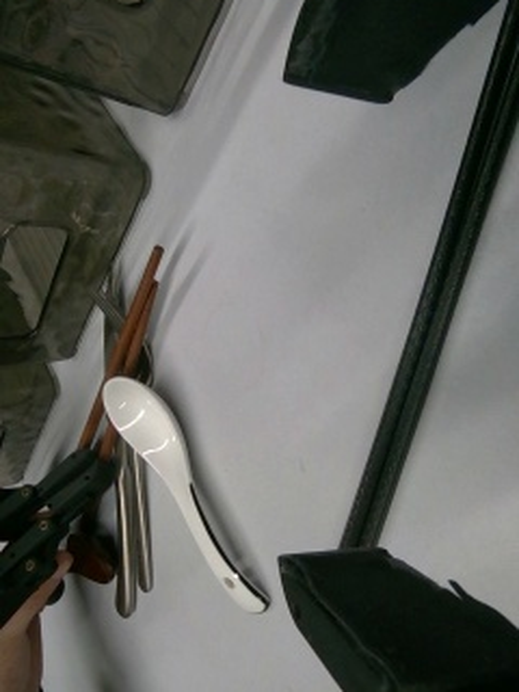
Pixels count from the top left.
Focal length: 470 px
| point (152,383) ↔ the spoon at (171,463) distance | 5 cm |
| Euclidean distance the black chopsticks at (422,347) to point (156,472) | 15 cm |
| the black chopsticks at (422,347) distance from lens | 15 cm |
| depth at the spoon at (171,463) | 23 cm |
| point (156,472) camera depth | 24 cm |
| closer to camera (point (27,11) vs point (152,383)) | Point (27,11) |
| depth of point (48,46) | 17 cm |
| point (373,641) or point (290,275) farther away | Point (290,275) |
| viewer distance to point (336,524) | 18 cm |
